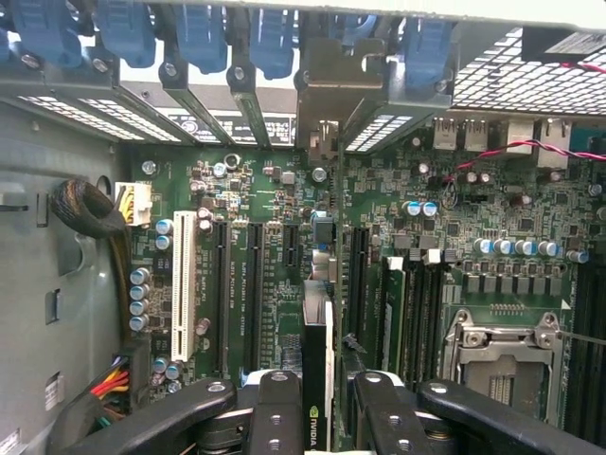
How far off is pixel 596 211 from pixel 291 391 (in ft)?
0.763

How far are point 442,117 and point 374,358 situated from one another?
14.5 cm

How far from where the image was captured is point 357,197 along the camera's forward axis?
0.223 m

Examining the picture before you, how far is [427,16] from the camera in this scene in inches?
2.85

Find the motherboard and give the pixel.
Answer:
[279, 323]

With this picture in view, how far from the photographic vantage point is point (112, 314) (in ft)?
0.704

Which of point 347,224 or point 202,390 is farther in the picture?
point 347,224

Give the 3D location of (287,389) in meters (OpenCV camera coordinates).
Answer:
(-0.004, 0.042, 0.100)

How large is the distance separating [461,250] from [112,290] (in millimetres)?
209

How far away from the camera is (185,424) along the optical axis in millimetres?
85

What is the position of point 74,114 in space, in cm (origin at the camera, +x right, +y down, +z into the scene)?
(-9.0, -4.6, 14.6)

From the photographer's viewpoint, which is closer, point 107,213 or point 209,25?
point 209,25

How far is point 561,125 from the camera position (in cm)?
19.4

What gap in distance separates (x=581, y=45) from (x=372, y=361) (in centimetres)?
18.7

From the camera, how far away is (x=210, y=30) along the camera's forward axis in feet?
0.312

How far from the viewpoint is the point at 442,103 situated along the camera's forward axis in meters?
0.114

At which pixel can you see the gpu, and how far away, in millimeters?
[317,346], 121 millimeters

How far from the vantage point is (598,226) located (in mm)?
229

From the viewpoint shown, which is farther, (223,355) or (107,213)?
(223,355)
